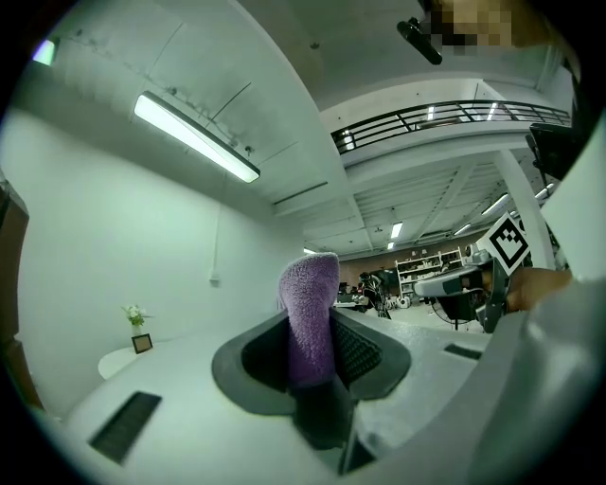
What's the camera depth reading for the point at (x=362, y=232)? Roughly 12.8ft
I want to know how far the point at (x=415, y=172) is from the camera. Roughly 4.7ft
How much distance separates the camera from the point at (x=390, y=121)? Roughly 5.4ft
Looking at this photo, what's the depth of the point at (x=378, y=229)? Roughly 11.4ft
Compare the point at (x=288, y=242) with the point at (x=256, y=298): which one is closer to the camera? The point at (x=256, y=298)
